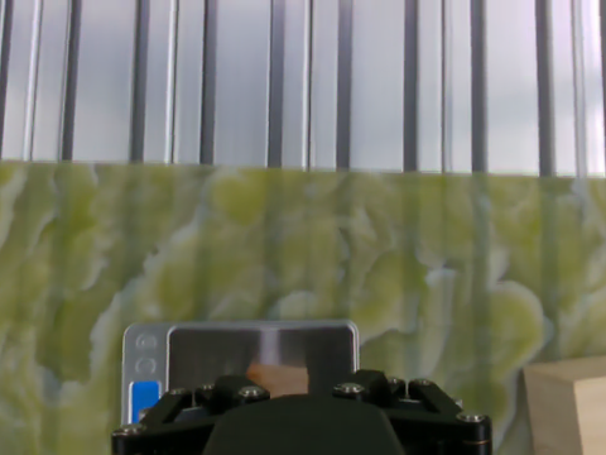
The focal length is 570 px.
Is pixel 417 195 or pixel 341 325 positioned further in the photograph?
pixel 417 195

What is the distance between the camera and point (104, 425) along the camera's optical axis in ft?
1.033

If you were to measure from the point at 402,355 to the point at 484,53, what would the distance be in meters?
0.186

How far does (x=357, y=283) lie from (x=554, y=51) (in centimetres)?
18.4

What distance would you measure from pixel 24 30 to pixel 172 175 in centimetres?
12.3

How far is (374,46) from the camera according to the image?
1.124ft

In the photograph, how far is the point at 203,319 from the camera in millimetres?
322

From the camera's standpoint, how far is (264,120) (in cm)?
33.6

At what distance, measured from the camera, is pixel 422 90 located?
341 mm

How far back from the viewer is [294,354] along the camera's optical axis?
0.308 metres

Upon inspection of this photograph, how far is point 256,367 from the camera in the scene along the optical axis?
0.304 metres

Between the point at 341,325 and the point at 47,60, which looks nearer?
the point at 341,325

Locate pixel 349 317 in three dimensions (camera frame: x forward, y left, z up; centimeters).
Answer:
(32.5, -2.6, -5.2)

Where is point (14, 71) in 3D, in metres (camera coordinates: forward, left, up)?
(0.336, 0.168, 0.091)

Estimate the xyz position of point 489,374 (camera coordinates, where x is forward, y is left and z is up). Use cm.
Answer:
(32.4, -10.6, -8.4)

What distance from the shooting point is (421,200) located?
0.333m

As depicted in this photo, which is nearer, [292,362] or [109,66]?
[292,362]

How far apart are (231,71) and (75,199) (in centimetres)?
11.7

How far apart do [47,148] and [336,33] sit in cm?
18.2

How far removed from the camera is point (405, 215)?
332 mm

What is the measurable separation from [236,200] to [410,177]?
0.337 feet
